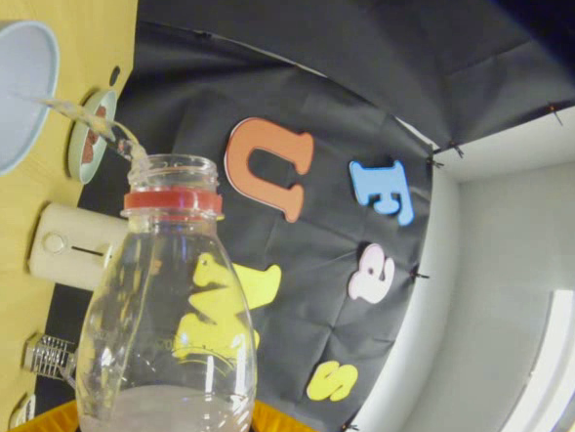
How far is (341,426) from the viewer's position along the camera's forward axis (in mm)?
1216

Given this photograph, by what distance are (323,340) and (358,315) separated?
0.197 meters

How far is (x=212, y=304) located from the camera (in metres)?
0.086

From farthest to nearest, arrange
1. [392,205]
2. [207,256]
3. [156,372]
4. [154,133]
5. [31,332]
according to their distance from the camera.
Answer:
[392,205]
[154,133]
[31,332]
[207,256]
[156,372]

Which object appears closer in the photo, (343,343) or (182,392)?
(182,392)

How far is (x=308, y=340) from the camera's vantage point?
1.068 metres

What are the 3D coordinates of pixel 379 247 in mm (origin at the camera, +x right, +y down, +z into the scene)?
(381, 126, 1271)

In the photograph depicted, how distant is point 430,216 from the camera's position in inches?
60.97

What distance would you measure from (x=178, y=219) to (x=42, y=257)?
0.396 metres

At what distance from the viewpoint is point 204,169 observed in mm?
101

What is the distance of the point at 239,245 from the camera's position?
912 millimetres

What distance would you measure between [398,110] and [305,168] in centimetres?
57.0

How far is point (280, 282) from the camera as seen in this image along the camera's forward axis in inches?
39.28

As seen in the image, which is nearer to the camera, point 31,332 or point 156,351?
point 156,351

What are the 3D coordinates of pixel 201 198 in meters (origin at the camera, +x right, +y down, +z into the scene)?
(-0.026, -0.006, 0.096)

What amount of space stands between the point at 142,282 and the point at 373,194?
1250 millimetres

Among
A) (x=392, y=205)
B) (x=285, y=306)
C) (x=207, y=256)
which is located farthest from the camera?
(x=392, y=205)

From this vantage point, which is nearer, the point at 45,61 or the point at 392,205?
the point at 45,61

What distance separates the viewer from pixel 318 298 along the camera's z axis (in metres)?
1.089

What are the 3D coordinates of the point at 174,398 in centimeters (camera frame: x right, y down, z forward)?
(-2.8, 5.8, 7.1)

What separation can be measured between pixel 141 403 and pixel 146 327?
0.026m

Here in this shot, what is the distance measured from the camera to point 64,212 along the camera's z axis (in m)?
0.375

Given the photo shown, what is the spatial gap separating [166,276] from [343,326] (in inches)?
47.23
